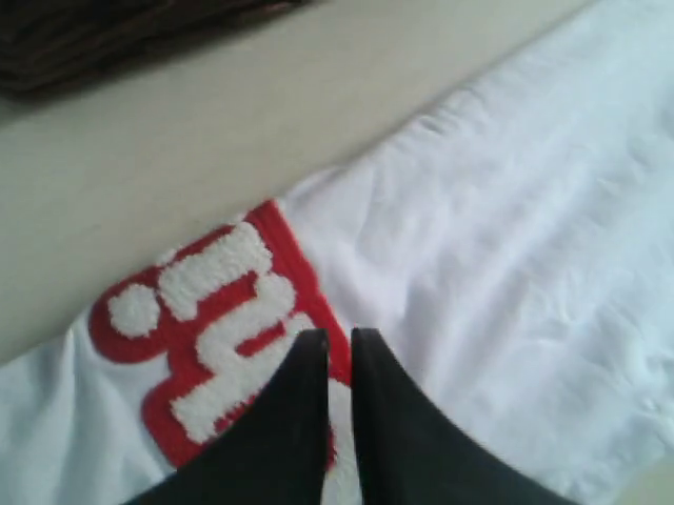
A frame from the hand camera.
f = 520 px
1. What lateral offset separates the lettering near (212, 305) from the gripper's fingertips?
1) 0.057 metres to the right
2) 0.057 metres to the left
2
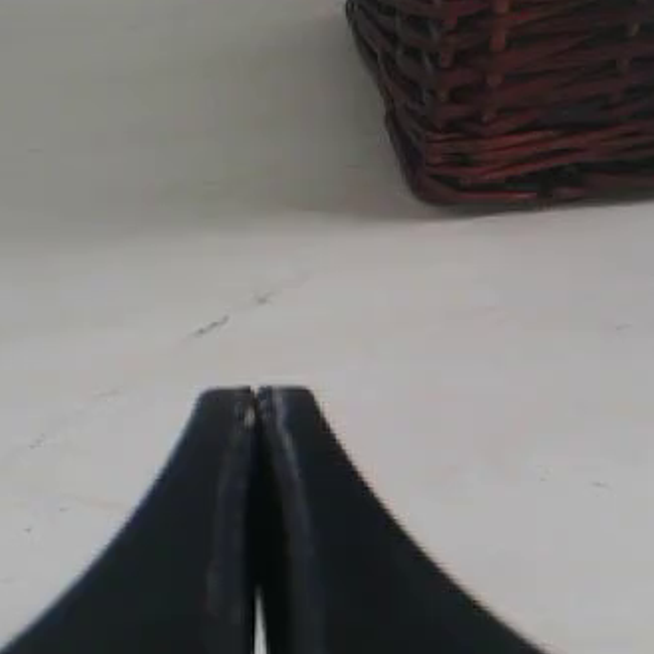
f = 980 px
2. What lateral offset separates the basket near (527, 22) from the gripper's fingertips?
1) 0.106 metres to the right
2) 0.106 metres to the left
1
